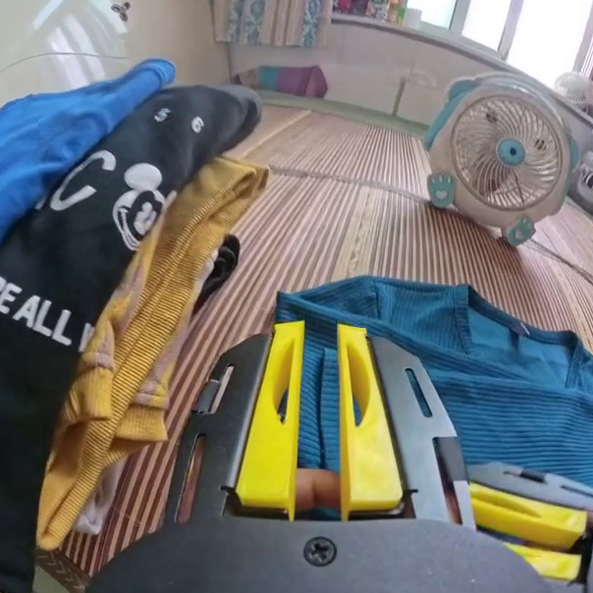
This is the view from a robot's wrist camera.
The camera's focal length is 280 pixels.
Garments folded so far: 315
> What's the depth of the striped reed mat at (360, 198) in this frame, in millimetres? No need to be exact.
approx. 534 millimetres
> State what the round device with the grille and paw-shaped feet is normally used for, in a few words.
Blowing air to cool people
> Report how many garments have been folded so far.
315 garments have been folded so far.
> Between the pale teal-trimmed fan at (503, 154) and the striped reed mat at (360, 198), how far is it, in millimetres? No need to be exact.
approx. 312 millimetres
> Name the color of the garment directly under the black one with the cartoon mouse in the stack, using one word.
Yellow
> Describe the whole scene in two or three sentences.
A black and yellow gripper is held over a teal-blue ribbed top lying on a brown striped surface. A stack of blue, black and yellow clothes sits on the left, and a pale fan with teal trim stands on the right. Windows and a patterned curtain are visible in the background.
